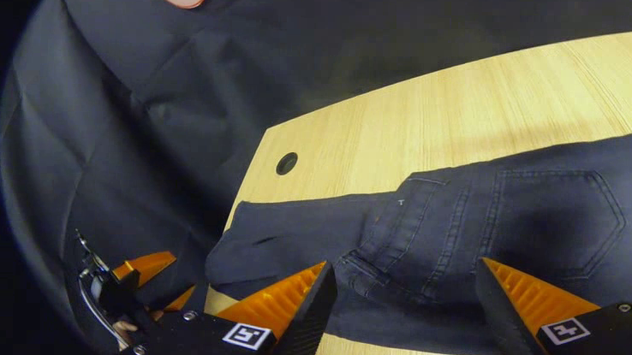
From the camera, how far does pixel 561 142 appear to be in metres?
0.209

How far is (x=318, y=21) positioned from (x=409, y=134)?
0.914ft

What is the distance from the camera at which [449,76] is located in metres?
0.402

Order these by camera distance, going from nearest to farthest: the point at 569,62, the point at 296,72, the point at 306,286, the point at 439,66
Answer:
1. the point at 306,286
2. the point at 569,62
3. the point at 439,66
4. the point at 296,72

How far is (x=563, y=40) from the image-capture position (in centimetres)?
25.0

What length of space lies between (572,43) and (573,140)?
0.241 m

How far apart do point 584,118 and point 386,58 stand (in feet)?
1.160

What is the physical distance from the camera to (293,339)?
8.6cm

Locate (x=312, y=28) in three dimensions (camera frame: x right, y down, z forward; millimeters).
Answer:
(-25, -299, 430)

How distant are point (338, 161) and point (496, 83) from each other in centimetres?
29.9

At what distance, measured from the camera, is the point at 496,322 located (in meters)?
0.086

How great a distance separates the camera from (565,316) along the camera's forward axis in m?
0.056

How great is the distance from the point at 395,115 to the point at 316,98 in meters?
0.242

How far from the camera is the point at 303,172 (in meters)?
0.523

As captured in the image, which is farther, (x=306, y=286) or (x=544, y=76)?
(x=544, y=76)

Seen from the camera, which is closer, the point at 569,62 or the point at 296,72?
the point at 569,62

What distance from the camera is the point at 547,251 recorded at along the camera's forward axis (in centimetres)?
13.5

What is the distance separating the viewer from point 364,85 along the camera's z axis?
20.72 inches

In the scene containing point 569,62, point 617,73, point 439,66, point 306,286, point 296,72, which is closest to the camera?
point 306,286

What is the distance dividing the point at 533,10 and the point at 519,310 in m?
0.444

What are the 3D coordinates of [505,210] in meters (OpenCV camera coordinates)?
(0.147, 0.033, 0.177)

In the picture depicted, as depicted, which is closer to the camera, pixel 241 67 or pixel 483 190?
pixel 483 190

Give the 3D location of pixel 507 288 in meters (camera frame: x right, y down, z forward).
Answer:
(0.080, 0.061, 0.092)
